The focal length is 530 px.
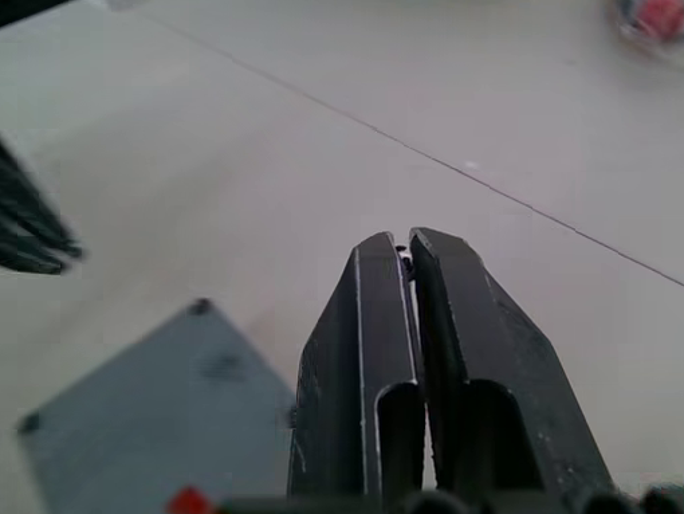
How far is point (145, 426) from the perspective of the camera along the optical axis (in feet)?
0.55

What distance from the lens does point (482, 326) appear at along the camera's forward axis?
0.07 metres

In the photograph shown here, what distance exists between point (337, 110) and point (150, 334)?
10.16 inches

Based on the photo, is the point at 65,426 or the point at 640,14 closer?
the point at 65,426

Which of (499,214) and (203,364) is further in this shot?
(499,214)

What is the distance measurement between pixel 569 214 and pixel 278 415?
200mm

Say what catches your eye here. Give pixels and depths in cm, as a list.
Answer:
- lid (152, 416): 16.9 cm

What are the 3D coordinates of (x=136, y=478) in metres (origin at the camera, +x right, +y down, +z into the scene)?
(-0.060, 0.064, 0.157)

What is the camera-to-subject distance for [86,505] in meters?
0.15

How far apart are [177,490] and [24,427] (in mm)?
62

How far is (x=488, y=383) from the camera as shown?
6.1 cm

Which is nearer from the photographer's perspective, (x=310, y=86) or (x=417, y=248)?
(x=417, y=248)

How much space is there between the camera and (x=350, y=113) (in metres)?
0.39

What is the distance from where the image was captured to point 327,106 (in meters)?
0.40

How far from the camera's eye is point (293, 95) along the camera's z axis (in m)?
0.42

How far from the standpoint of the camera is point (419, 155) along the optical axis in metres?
0.34

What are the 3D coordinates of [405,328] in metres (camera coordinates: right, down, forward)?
(0.008, 0.009, 0.067)

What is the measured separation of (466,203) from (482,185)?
1.8 centimetres
